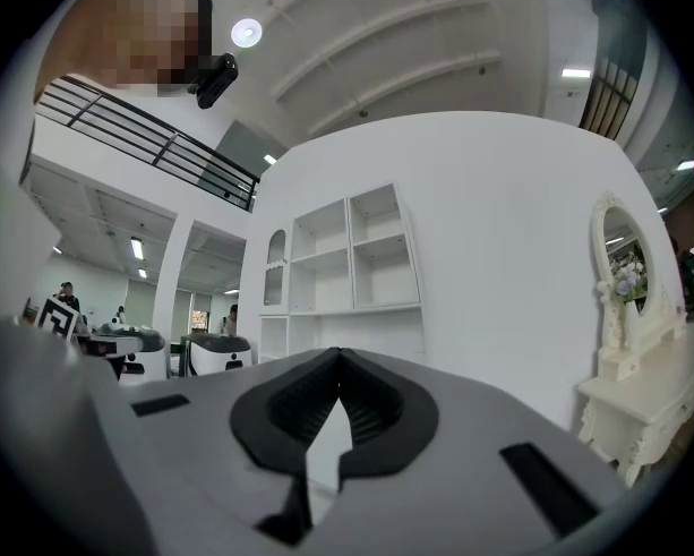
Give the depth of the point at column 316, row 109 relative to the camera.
about 3269 millimeters
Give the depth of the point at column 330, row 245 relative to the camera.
about 1209 millimeters
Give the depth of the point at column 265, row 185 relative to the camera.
about 2289 millimeters
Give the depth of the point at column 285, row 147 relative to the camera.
about 3228 millimeters
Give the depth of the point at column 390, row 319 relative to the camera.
about 939 millimeters
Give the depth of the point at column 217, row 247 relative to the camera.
about 2477 millimeters
